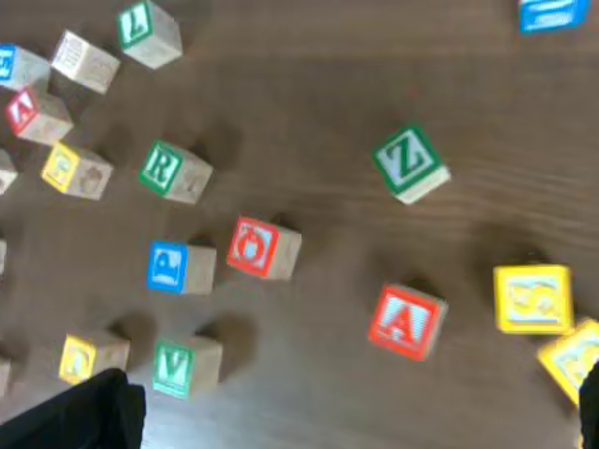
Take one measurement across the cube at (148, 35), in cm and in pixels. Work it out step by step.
True span ≈ 4.5 cm
Edges: (122, 48), (175, 22)
Apparent span = √((175 - 122)² + (48 - 22)²) = 59 px
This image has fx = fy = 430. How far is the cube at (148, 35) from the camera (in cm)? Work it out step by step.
Depth = focal length · true span / apparent span = 430 · 4.5 / 59 = 32.8 cm
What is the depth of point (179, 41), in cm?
32.7
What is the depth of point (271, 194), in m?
0.288
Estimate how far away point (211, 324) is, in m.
0.296
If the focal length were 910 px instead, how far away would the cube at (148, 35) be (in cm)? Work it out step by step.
Depth = focal length · true span / apparent span = 910 · 4.5 / 59 = 69.4 cm
